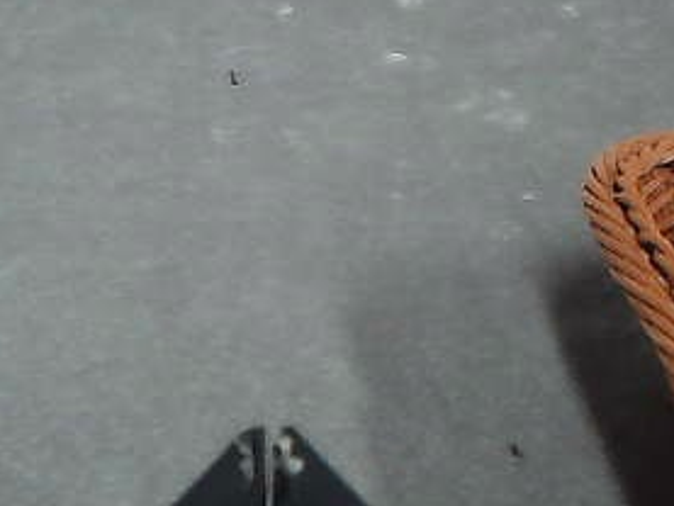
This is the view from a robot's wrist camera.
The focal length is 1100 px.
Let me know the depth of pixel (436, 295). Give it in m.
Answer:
0.364 m
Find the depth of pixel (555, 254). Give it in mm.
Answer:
382 mm
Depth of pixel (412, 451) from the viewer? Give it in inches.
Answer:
12.0 in
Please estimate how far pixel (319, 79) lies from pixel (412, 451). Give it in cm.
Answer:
24.1 cm
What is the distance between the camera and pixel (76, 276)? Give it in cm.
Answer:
37.5 cm
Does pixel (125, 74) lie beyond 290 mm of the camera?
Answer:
yep
